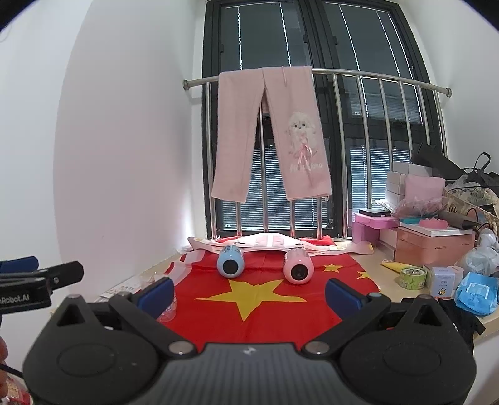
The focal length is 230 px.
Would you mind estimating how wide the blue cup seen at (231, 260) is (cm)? 7.7
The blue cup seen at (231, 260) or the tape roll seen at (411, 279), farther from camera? blue cup
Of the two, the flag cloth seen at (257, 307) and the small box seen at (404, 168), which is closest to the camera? flag cloth
